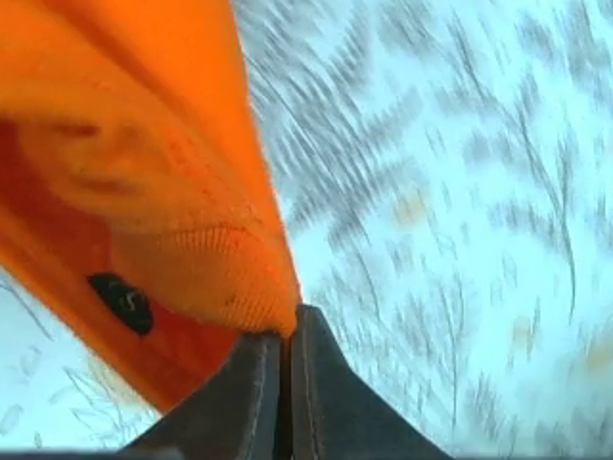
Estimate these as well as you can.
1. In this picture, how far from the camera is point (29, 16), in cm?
Roughly 20.5 centimeters from the viewpoint.
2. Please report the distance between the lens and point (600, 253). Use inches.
13.2 inches from the camera.
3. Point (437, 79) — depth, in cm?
Approximately 30.8 centimeters.
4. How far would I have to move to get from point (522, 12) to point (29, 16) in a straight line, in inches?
I'd say 7.9 inches.
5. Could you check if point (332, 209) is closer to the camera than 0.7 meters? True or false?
true
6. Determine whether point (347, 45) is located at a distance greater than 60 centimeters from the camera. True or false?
false
